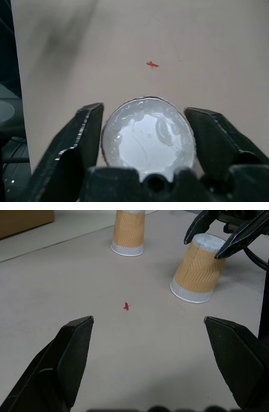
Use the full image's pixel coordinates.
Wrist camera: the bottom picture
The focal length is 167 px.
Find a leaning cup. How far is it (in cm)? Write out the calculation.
Location: (197, 273)
Edges: (185, 300), (216, 236)
Size in pixels = sqrt((216 - 185)^2 + (300 - 236)^2) = 71 px
Real size ≈ 9.7 cm
Distance from the camera = focal length * real size / size in pixels = 167 * 9.7 / 71 = 22.8 cm
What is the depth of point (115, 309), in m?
0.22
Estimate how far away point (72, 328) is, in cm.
7.6
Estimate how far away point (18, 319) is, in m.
0.19
